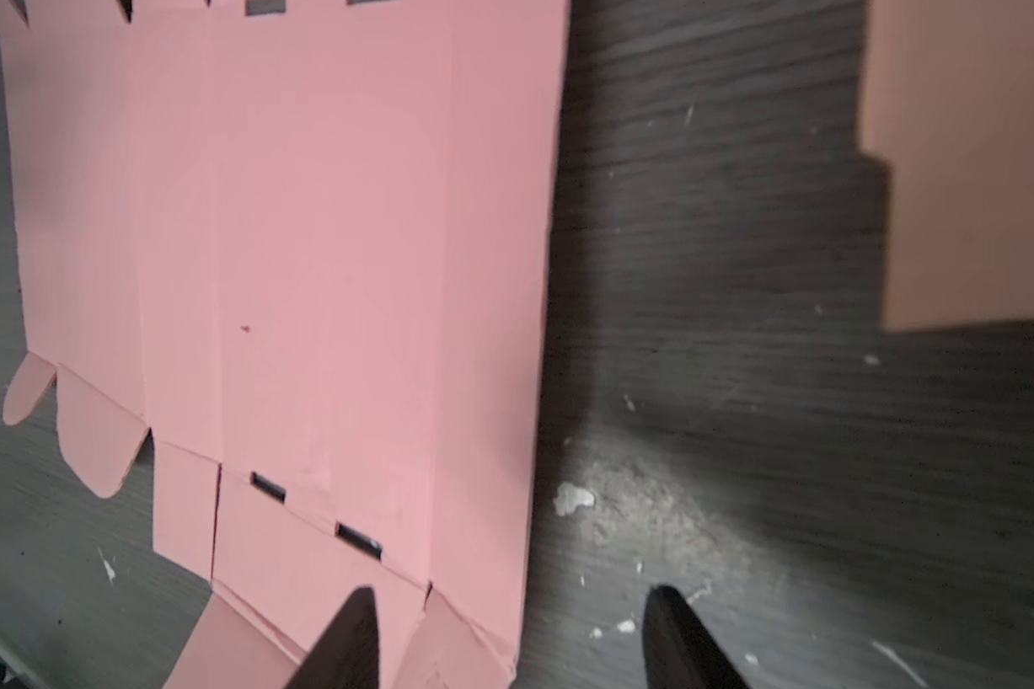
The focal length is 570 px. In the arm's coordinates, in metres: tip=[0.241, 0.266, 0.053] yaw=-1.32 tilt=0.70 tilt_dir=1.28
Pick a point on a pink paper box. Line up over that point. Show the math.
Pink paper box: pixel (284, 147)
Going straight down, the gripper lands at: (610, 513)
Gap right in the image ≈ -0.099 m
Gap up in the image ≈ 0.080 m
Image right, in the arm's axes = (cos(yaw), sin(yaw)) = (cos(-1.32), sin(-1.32)) = (0.248, -0.969)
Image up, in the arm's axes = (-sin(yaw), cos(yaw)) = (0.969, 0.248)
Move = gap right × image right + gap up × image up = -0.099 × (0.248, -0.969) + 0.080 × (0.969, 0.248) = (0.053, 0.116) m
New position = tip + move = (0.241, 0.266) + (0.053, 0.116) = (0.294, 0.382) m
Length of the move = √(0.053² + 0.116²) = 0.128 m
Lined up before the move (within 0.02 m)? 0.128 ≥ 0.02, so no
